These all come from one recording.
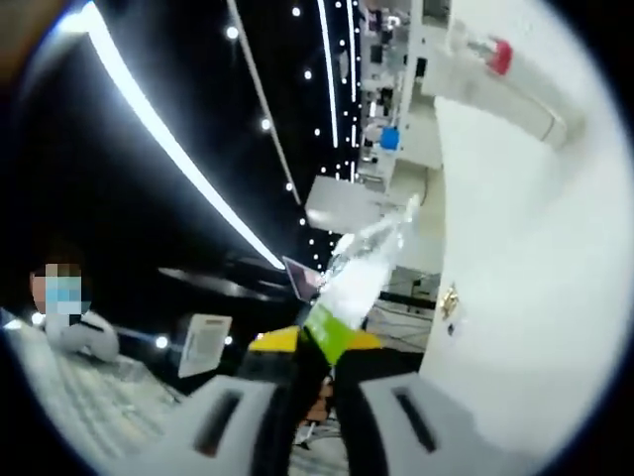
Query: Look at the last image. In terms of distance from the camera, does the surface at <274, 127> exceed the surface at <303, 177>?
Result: no
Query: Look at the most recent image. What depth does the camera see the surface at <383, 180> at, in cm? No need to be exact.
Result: 364
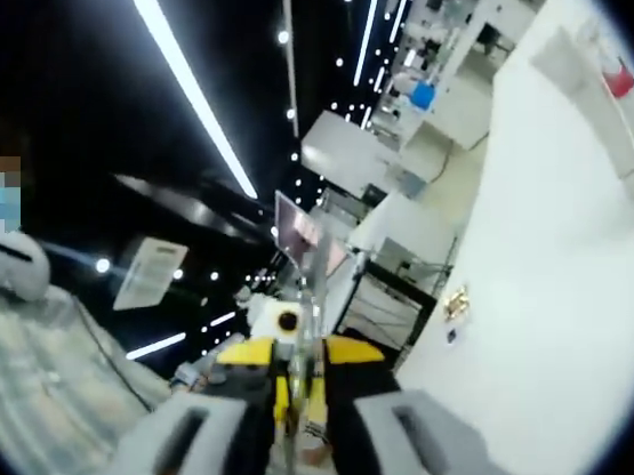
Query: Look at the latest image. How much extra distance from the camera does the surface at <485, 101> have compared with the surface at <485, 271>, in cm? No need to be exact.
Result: 132
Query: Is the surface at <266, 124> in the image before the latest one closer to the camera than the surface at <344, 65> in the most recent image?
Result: yes
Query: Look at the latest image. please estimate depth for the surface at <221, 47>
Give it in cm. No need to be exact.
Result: 174
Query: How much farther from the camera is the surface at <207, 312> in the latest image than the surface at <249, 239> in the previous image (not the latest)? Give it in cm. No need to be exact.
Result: 177
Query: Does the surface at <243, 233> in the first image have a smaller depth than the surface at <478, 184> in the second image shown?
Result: no
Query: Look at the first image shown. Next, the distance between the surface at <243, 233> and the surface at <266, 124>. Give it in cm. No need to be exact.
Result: 160
